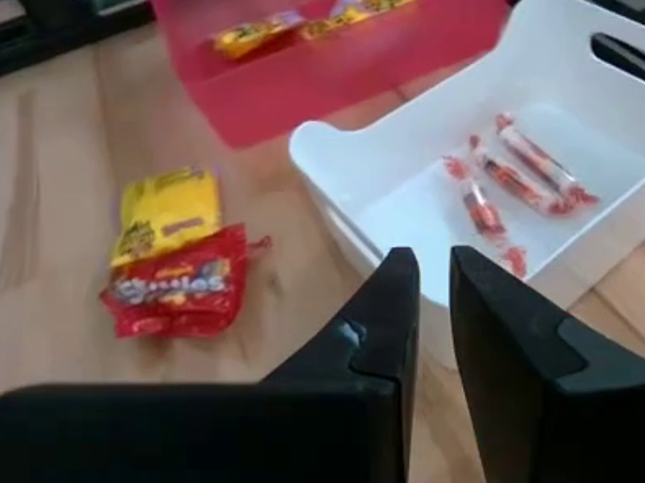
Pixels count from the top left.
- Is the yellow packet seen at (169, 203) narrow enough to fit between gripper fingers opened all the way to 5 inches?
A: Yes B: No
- A: Yes
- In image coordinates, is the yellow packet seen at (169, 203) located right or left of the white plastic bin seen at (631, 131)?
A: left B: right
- A: left
